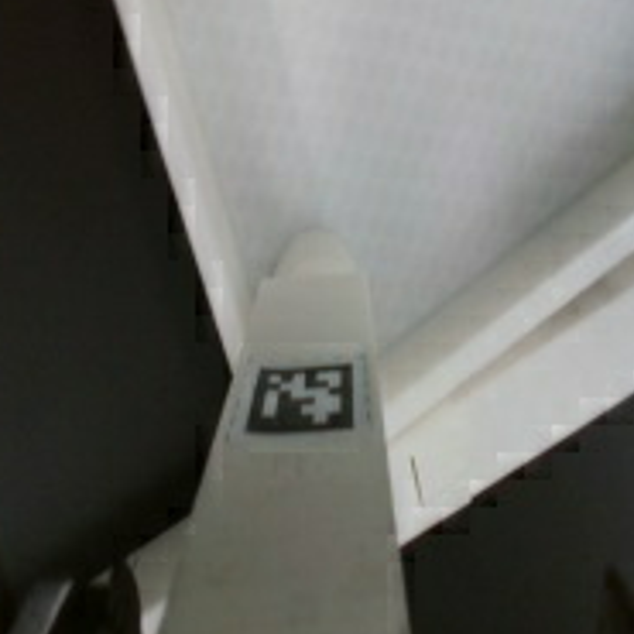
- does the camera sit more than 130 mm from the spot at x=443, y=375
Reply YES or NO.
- YES
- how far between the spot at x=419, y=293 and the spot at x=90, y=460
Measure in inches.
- Around 4.9 in
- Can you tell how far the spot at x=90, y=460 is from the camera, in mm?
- Around 202 mm
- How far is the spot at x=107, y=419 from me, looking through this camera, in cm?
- Around 20.0 cm
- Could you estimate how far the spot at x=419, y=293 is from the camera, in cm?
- Around 19.4 cm
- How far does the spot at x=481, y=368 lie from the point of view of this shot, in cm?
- Around 17.1 cm
